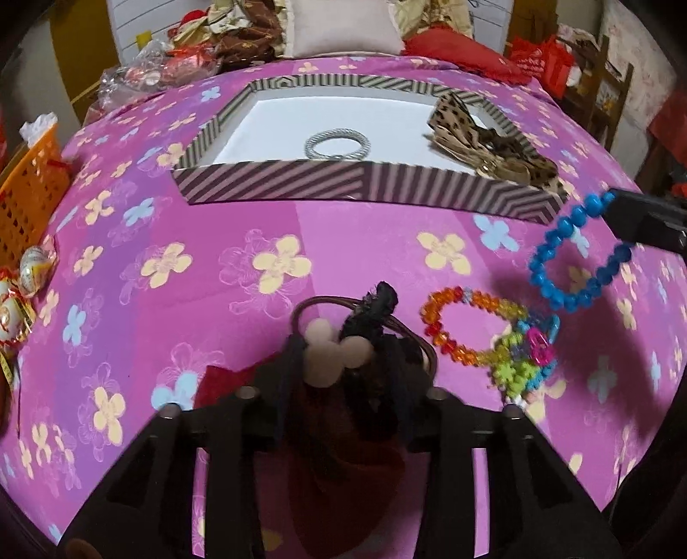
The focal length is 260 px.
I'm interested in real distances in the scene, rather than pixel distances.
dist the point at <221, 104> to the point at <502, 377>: 0.474 m.
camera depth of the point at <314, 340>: 0.120 m.
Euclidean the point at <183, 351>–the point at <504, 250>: 0.225 m.
